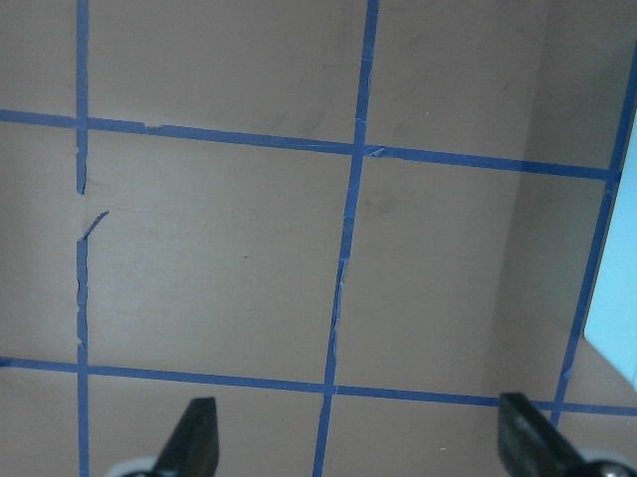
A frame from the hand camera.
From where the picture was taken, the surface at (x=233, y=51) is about 39.8 cm away.
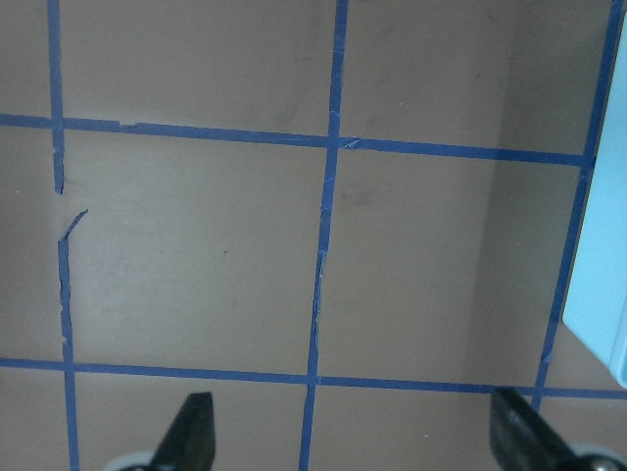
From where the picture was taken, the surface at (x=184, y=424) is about 12.4 cm away.
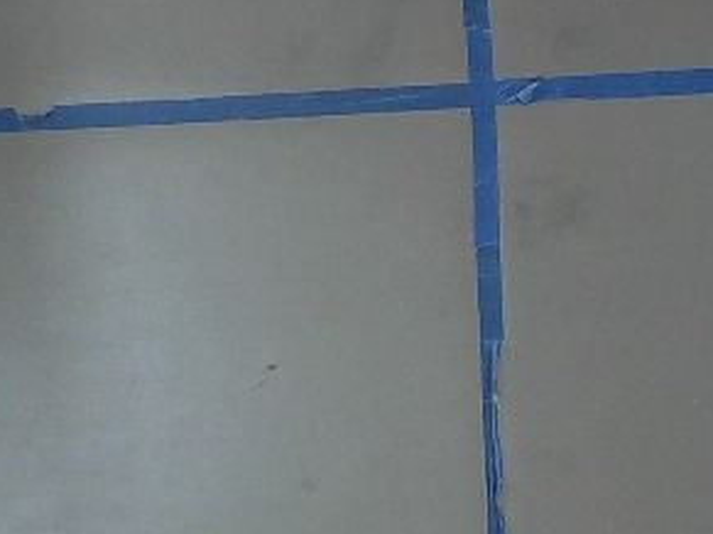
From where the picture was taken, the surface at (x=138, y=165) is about 47.8 cm away.
